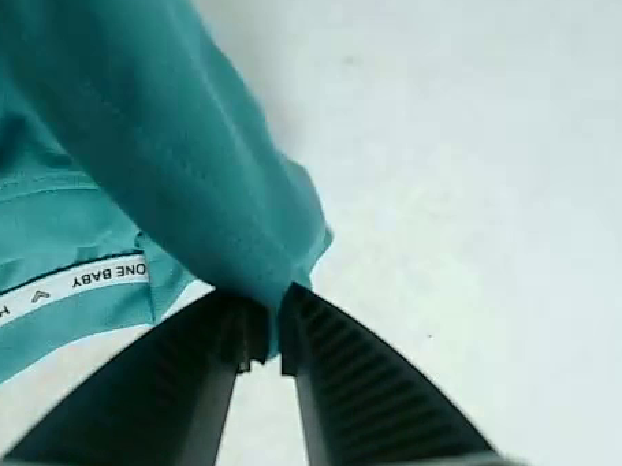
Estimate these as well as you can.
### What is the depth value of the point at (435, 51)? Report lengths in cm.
~24.0 centimetres

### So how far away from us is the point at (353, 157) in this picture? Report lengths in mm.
~235 millimetres

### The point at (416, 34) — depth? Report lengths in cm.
~23.6 centimetres

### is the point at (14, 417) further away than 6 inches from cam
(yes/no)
yes

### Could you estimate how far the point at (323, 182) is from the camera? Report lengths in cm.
~23.2 centimetres

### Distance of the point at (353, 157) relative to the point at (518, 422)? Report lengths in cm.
~15.2 centimetres

